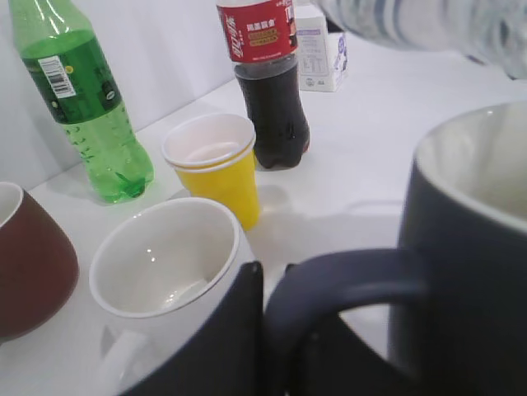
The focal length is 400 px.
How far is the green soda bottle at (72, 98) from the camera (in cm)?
33.7
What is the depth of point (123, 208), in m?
0.403
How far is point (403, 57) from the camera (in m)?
0.563
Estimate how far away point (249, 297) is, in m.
0.095
